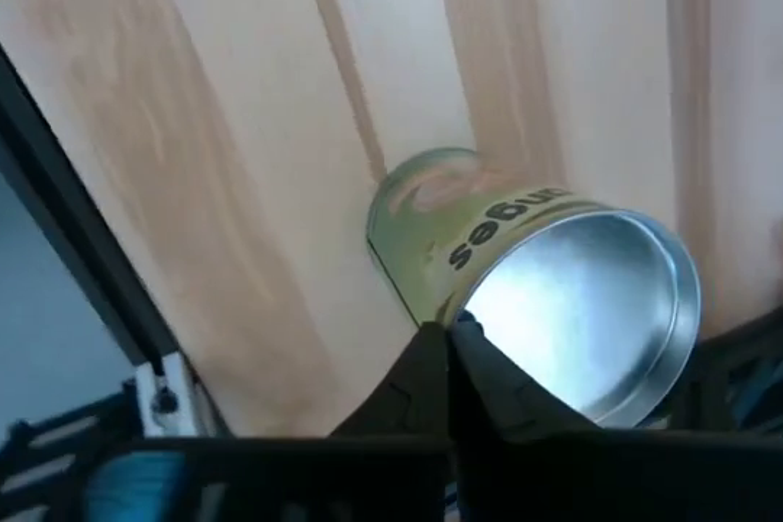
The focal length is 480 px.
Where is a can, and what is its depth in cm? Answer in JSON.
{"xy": [563, 267], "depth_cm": 12.5}
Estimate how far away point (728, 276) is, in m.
0.214
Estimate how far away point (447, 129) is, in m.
0.171
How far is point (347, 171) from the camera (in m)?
0.168
